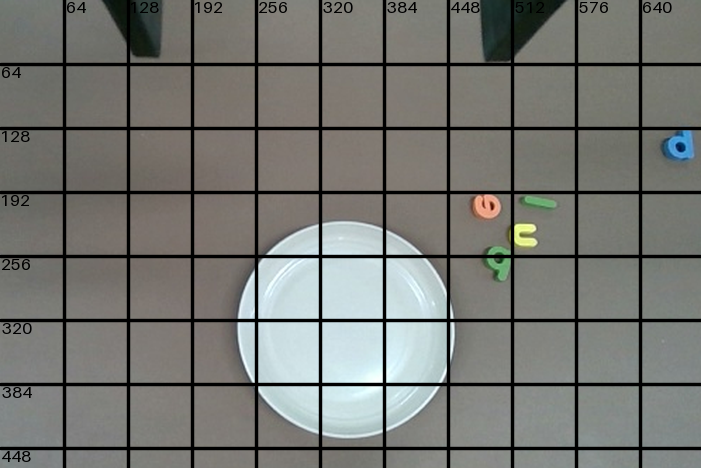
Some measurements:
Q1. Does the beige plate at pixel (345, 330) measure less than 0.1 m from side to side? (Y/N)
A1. N.

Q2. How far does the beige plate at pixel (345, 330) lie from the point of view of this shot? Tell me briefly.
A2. The camera is separated from the beige plate at pixel (345, 330) by 0.519 m.

